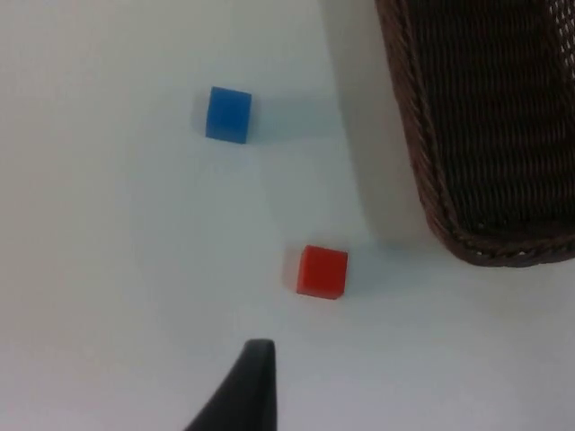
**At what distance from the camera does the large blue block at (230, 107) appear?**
Approximately 387mm.

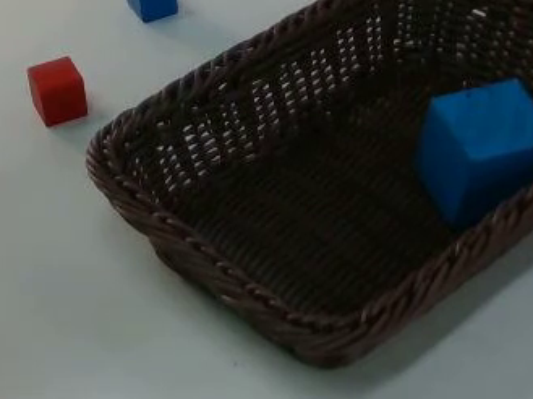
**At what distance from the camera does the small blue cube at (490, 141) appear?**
Approximately 498mm.

